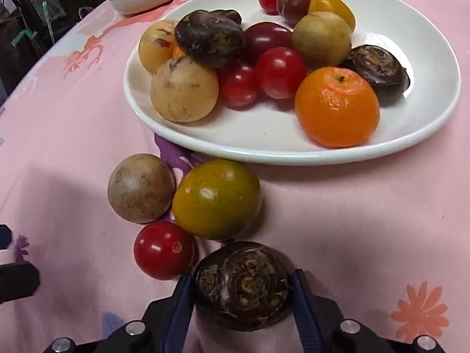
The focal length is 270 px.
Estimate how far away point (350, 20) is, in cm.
15.2
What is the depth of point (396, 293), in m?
0.109
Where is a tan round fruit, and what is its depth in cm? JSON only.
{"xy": [183, 89], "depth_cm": 12.9}
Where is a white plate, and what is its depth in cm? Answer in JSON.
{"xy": [265, 134], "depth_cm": 14.9}
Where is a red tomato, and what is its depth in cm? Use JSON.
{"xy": [165, 251], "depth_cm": 11.5}
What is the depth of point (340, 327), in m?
0.076
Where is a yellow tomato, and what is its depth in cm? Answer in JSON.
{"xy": [323, 3], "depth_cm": 14.7}
